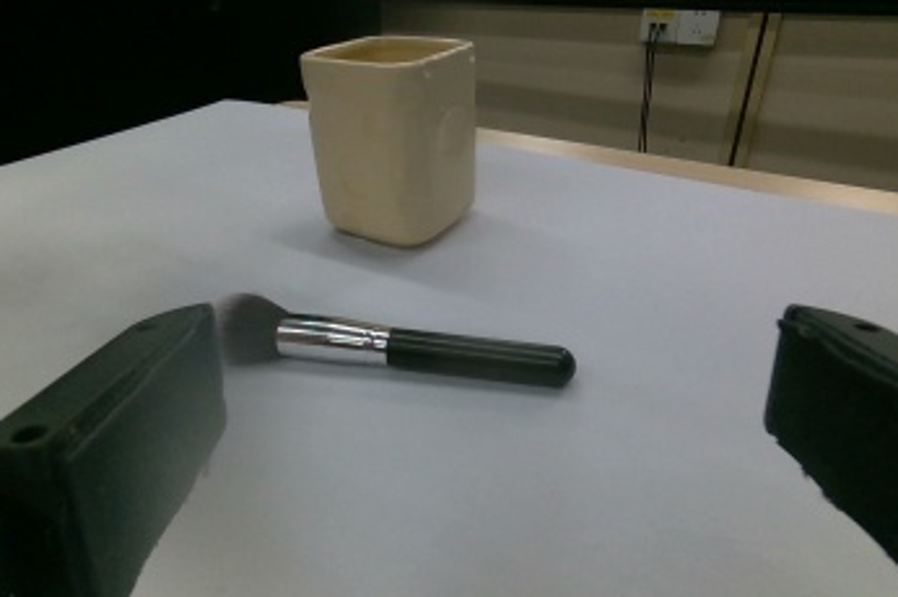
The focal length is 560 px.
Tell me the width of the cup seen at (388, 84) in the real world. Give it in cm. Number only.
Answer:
9.6
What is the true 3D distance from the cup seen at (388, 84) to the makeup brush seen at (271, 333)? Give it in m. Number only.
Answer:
0.139
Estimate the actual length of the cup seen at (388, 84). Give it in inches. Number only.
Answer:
5.3
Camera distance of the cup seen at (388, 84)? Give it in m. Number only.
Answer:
0.289
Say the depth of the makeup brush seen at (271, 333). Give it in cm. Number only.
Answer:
25.5
